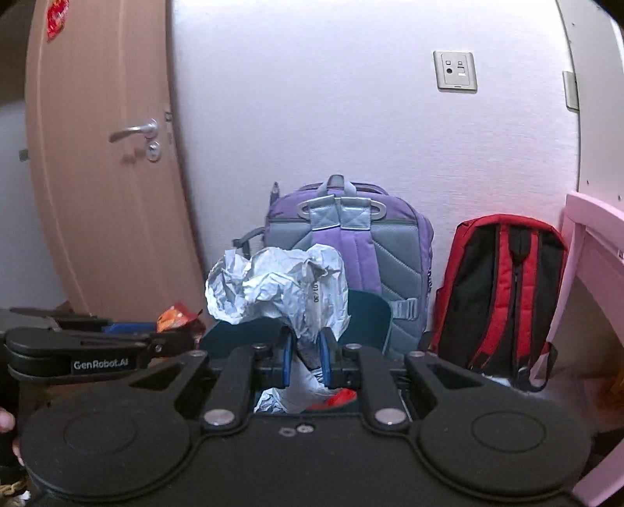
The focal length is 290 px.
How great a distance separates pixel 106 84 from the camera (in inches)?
22.25

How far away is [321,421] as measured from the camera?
5.6 centimetres

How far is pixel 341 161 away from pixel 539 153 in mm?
435

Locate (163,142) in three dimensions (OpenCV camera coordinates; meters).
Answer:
(-0.372, -0.308, 0.633)

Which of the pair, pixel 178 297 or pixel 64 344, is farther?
pixel 178 297

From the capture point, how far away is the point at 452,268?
525mm

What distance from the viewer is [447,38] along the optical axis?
39.5cm

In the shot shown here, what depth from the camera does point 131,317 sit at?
36.24 inches

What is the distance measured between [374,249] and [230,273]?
1.141ft

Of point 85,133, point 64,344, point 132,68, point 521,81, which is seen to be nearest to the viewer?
point 64,344

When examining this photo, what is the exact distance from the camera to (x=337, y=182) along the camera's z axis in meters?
0.46

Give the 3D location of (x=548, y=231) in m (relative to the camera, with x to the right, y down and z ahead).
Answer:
(0.463, -0.062, 0.417)

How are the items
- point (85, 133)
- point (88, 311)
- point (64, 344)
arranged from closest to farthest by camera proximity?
point (64, 344) → point (85, 133) → point (88, 311)

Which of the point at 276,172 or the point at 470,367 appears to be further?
the point at 276,172

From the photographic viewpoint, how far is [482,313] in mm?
499

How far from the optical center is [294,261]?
0.432 feet

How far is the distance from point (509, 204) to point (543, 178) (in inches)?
4.00

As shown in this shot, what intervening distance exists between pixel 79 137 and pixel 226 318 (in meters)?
0.96

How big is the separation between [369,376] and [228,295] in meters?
0.07

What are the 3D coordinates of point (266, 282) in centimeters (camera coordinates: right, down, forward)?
(-1.8, 0.8, 12.0)

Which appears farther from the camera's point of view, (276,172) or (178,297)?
(178,297)

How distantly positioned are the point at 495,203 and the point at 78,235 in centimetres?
124.4

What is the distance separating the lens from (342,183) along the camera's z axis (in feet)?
1.50
